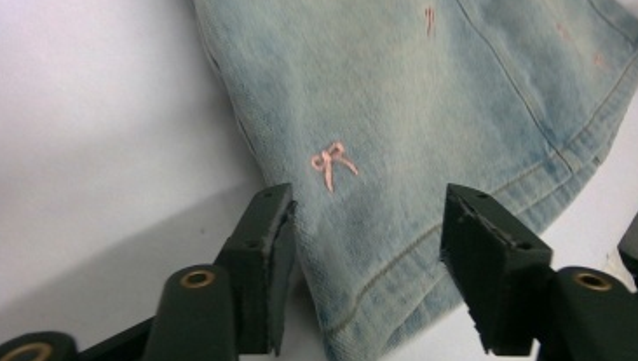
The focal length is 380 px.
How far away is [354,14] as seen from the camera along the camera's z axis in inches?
7.60

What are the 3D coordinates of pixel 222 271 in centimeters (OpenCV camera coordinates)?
(-1.7, 1.6, 6.8)

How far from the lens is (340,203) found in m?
0.145

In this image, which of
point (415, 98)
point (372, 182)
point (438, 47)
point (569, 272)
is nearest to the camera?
point (569, 272)

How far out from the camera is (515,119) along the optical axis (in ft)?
0.727

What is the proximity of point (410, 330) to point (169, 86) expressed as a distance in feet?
0.435

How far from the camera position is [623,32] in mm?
337

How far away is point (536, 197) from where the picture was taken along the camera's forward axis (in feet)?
0.669

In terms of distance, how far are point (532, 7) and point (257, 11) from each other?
0.224 m

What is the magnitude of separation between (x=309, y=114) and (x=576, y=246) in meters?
0.166

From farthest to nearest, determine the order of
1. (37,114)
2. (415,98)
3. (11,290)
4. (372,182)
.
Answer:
(415,98) → (372,182) → (37,114) → (11,290)

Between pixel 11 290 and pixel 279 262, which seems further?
pixel 11 290

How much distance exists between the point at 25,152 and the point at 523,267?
0.142m

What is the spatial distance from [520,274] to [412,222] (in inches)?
3.70

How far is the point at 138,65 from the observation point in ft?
0.481

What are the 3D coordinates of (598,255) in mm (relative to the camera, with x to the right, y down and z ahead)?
(159, 43, 206)

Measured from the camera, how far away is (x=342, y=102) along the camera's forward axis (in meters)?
0.170

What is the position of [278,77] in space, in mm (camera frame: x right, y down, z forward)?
(-17, -42, 156)

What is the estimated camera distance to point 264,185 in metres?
0.141

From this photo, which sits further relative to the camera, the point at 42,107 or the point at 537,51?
the point at 537,51

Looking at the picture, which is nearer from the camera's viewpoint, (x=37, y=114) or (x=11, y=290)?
(x=11, y=290)

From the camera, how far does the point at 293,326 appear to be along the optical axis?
122 mm

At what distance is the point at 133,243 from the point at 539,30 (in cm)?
29.6
